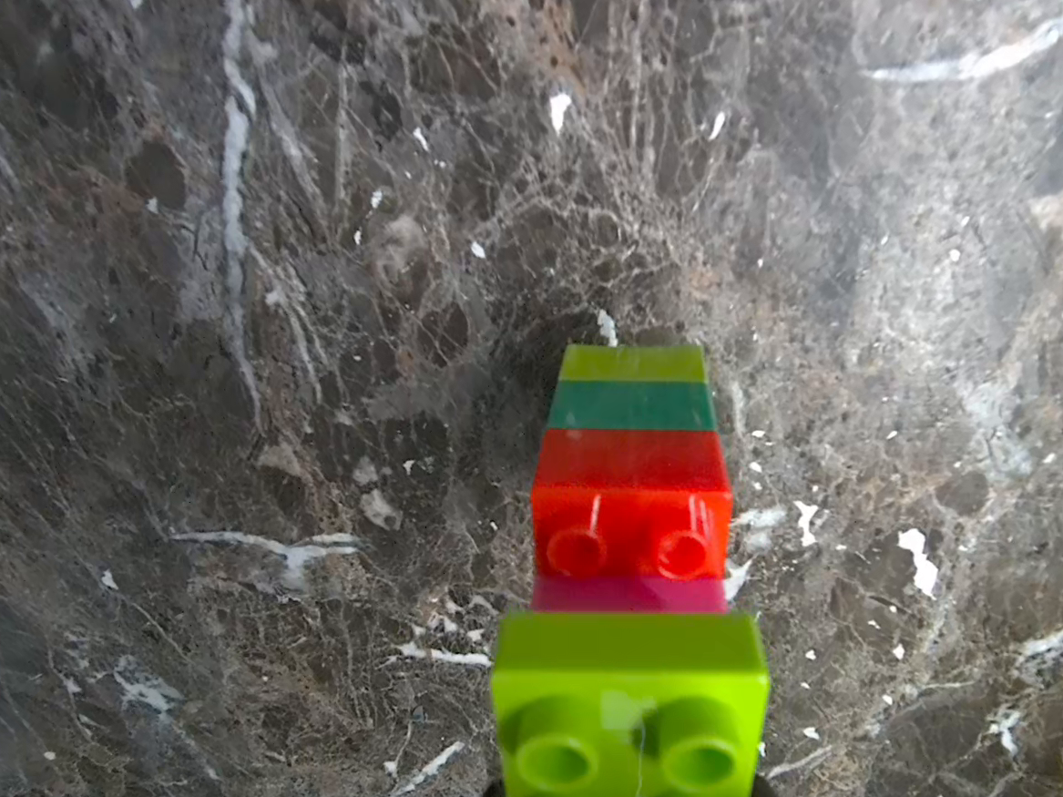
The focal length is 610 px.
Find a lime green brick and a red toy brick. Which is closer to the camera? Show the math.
Lime green brick: pixel (630, 699), depth: about 7.2 cm
Red toy brick: pixel (630, 494), depth: about 9.6 cm
Depths: 7.2 < 9.6
Closer: lime green brick
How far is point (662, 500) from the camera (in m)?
0.10
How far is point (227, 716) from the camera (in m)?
0.28
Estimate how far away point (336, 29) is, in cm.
14.9
